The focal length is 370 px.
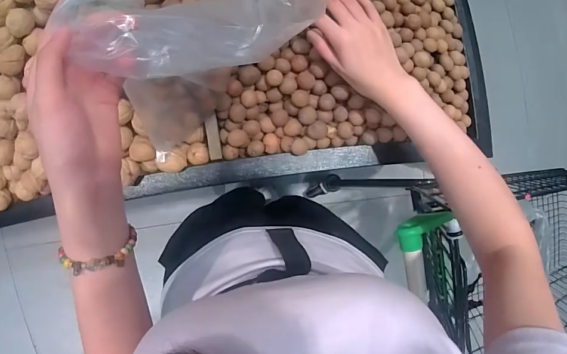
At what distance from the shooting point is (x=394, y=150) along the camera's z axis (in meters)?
0.518

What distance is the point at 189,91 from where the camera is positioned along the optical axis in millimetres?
394

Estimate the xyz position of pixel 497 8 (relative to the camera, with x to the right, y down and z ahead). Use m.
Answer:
(1.019, -0.866, 1.423)

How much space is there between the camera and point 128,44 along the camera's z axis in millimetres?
191

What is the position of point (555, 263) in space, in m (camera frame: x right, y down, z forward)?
(0.906, 0.229, 0.947)

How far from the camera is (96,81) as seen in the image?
0.221 m

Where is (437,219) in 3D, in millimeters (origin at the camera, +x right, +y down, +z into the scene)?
(205, 49, 458)

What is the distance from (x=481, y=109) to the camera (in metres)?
0.490

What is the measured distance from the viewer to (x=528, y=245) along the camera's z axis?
0.969 feet

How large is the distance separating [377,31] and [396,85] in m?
0.067

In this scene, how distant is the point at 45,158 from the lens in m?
0.185

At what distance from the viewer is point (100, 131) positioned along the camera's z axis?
8.65 inches

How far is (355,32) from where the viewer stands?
381 millimetres
